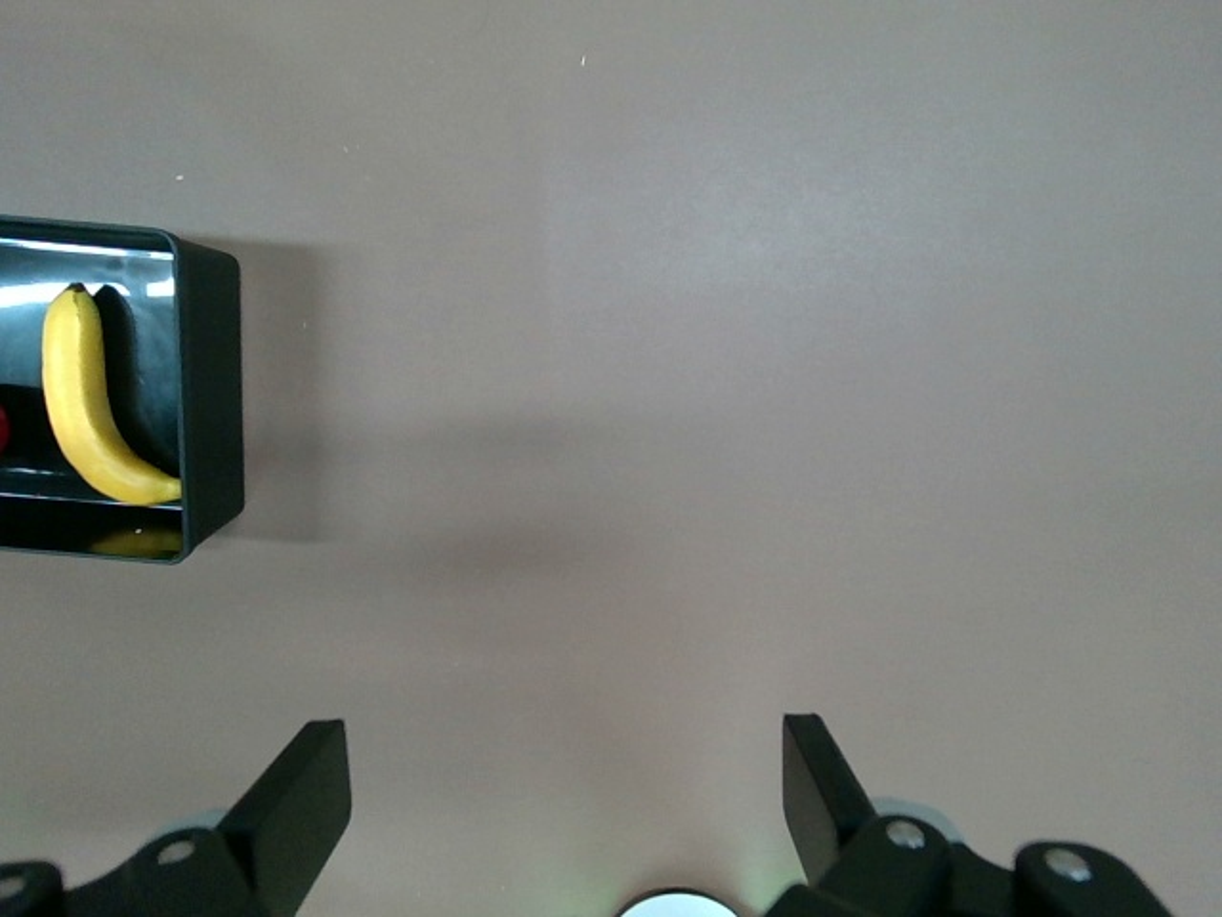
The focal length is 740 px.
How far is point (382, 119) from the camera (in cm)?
57.3
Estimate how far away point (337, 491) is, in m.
0.633
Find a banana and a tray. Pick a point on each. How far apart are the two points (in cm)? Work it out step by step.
Banana: pixel (84, 411), depth ≈ 57.4 cm
Tray: pixel (212, 402), depth ≈ 56.3 cm
Difference across the image ≈ 10.8 cm
Depth difference = 57.4 - 56.3 = 1.1 cm
Straight-line distance = sqrt(difference across the image^2 + depth difference^2) = sqrt(10.8^2 + 1.1^2) = 10.9 cm
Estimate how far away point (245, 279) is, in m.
0.599
